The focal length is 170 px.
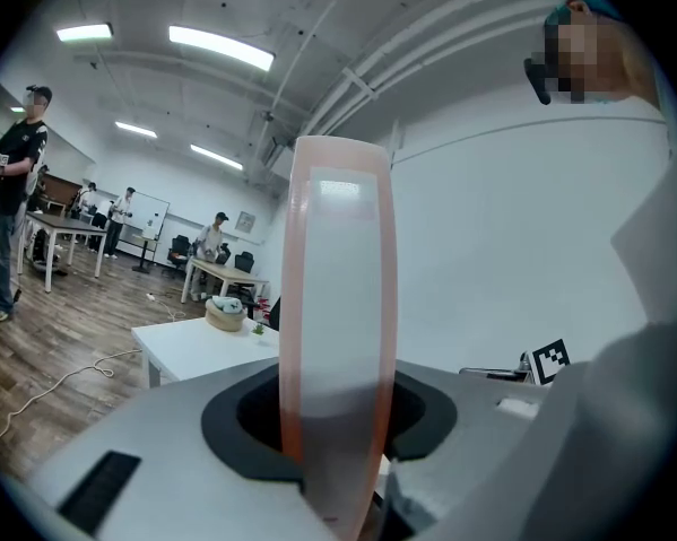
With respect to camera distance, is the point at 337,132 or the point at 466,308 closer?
the point at 466,308

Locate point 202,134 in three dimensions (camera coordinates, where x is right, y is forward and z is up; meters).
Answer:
(-3.272, 2.766, 3.331)

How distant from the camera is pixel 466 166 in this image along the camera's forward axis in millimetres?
752

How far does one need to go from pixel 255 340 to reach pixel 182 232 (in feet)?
17.04

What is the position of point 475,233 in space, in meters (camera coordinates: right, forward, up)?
(0.640, 0.675, 0.171)

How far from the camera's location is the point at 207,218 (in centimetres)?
400.2

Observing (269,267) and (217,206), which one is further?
(217,206)

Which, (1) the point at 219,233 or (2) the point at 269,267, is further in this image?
(2) the point at 269,267

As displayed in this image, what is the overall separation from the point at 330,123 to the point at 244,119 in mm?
2297

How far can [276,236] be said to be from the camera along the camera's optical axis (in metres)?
3.93

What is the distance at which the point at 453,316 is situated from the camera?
0.67 meters

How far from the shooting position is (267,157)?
2.79 metres

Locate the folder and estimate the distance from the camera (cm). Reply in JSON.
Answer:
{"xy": [338, 306], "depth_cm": 7.3}

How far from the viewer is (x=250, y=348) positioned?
631 millimetres

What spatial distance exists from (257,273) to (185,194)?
3.09 m

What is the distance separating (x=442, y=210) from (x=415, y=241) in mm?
229

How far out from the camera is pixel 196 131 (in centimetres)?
263.6

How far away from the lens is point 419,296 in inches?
32.60
